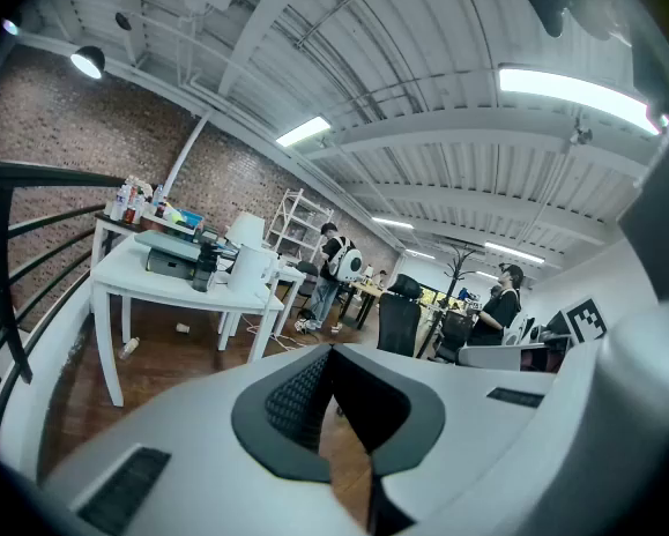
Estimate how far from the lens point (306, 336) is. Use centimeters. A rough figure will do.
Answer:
Around 214 cm.
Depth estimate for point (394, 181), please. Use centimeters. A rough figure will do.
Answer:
341 cm or so.
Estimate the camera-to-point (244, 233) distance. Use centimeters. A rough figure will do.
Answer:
Roughly 86 cm from the viewpoint.
